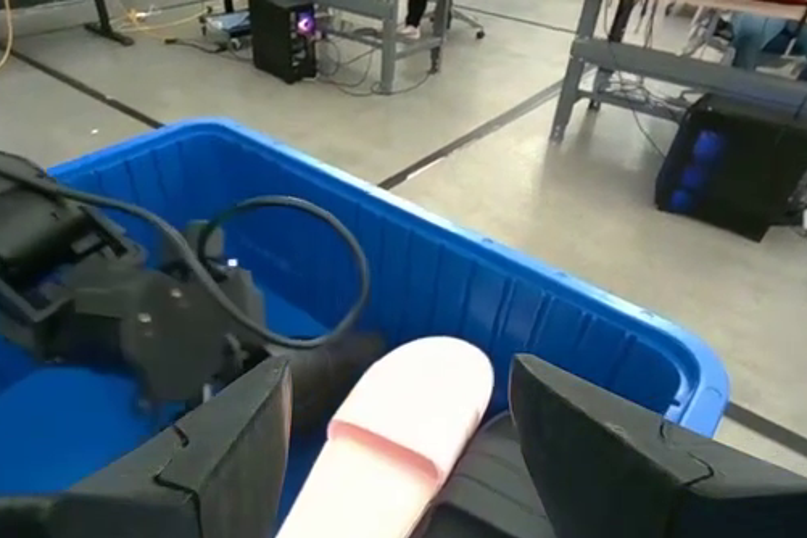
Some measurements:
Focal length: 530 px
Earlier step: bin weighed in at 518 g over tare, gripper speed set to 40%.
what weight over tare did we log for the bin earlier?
518 g
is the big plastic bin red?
No, the bin is blue.
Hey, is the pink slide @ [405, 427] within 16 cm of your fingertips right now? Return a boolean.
false
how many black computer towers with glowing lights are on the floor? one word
Two
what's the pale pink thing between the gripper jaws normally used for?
It's a slide sandal, worn on the foot for walking around.
